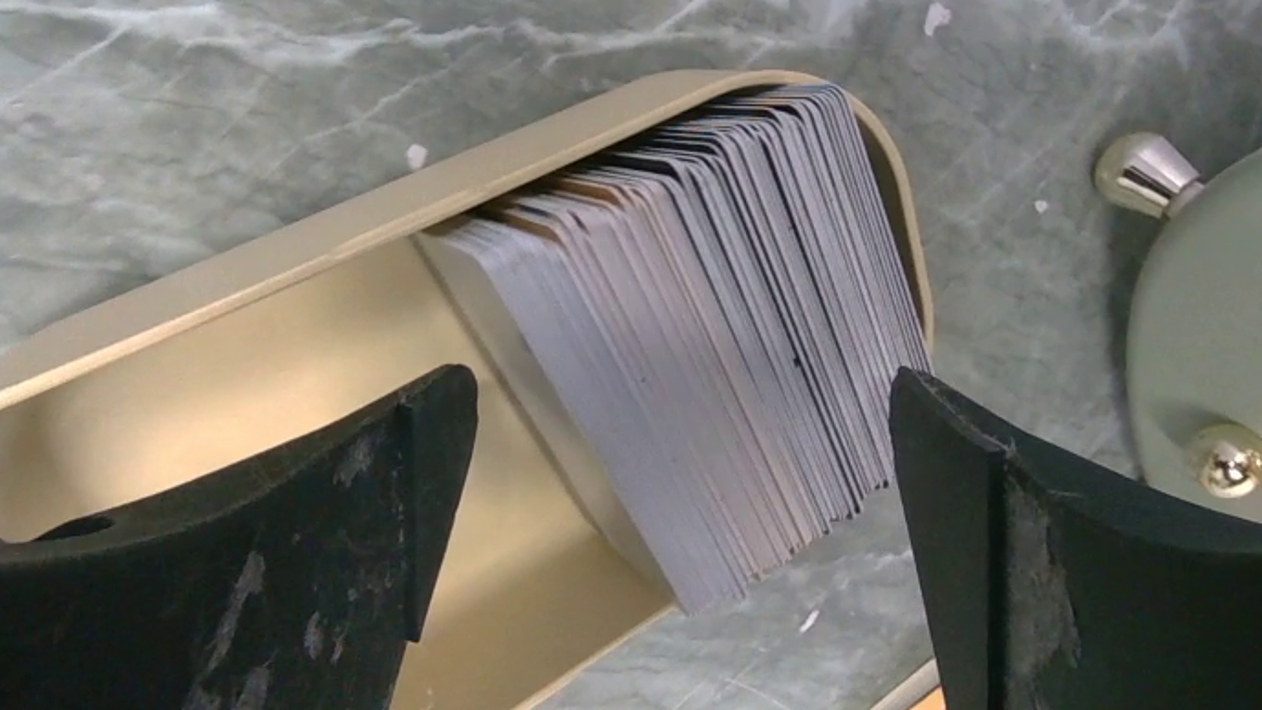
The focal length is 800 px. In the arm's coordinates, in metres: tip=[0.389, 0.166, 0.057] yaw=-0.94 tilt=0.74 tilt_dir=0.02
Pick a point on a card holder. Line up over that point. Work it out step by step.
Card holder: at (236, 354)
Where the gripper would land: (680, 384)
Error right in the picture ≈ -0.075 m
Error up in the picture ≈ 0.004 m
Picture right, in the arm's axes = (cos(yaw), sin(yaw)) = (cos(-0.94), sin(-0.94)) = (0.590, -0.808)
Picture up, in the arm's axes = (-sin(yaw), cos(yaw)) = (0.808, 0.590)
Move = error right · picture right + error up · picture up = -0.075 · (0.590, -0.808) + 0.004 · (0.808, 0.590) = (-0.041, 0.063) m
New position = tip + move = (0.389, 0.166) + (-0.041, 0.063) = (0.348, 0.229) m
Distance to move = √((-0.041)² + 0.063²) = 0.075 m
Lined up to begin with (within 0.02 m)? 0.075 ≥ 0.02, so no
